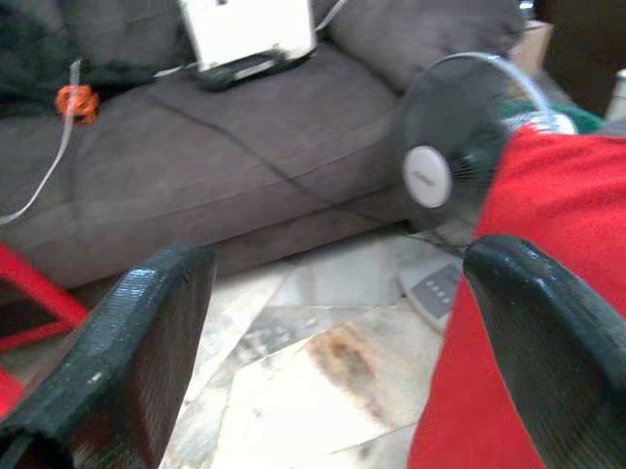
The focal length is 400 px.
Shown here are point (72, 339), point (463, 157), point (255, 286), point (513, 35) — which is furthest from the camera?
point (255, 286)

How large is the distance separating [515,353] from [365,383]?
0.740 metres

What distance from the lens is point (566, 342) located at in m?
0.064

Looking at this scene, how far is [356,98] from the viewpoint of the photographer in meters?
0.769

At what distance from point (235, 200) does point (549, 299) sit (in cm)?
71.1

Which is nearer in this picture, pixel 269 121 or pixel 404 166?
pixel 404 166

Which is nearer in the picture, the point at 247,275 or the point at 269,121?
the point at 269,121

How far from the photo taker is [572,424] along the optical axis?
0.065 meters

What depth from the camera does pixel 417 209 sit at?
25.76 inches

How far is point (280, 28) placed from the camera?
2.845ft

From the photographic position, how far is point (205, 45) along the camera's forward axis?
2.778 ft

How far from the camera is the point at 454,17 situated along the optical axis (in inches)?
27.79

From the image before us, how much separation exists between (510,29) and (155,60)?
768 millimetres

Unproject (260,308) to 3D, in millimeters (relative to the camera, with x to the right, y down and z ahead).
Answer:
(-130, 169, 922)

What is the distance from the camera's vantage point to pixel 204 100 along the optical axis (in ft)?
2.579

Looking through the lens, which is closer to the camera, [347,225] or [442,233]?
[442,233]

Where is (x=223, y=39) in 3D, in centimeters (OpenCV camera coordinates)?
(-20.1, -42.3, 84.8)

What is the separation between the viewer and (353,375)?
0.783 m

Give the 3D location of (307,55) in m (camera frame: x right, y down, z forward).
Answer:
(-0.020, -0.406, 0.886)

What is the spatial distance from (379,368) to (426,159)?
0.430 m

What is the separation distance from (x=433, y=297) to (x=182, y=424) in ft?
1.852

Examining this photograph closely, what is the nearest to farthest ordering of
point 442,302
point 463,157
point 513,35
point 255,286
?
point 463,157 → point 513,35 → point 442,302 → point 255,286

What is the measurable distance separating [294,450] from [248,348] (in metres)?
0.233
